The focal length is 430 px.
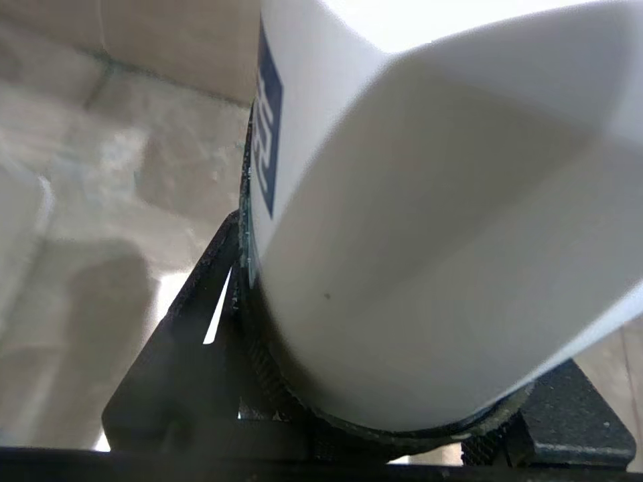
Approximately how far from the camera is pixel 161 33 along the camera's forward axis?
416mm

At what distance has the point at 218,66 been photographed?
0.440 metres

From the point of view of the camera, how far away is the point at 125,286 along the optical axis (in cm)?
37.2

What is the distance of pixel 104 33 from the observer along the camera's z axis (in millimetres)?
427

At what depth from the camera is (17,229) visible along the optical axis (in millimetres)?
350

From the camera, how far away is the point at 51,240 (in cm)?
36.9

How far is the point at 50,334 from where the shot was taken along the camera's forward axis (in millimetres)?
332

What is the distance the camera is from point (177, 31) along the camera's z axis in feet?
1.350
